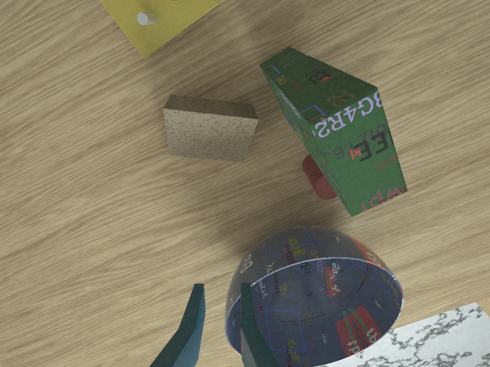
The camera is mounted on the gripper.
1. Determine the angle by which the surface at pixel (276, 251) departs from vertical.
About 8°.
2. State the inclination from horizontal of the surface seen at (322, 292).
About 51°.
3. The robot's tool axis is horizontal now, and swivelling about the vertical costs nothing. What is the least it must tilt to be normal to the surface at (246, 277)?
About 4°.
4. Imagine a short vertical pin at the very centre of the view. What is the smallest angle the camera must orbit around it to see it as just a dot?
About 31°.
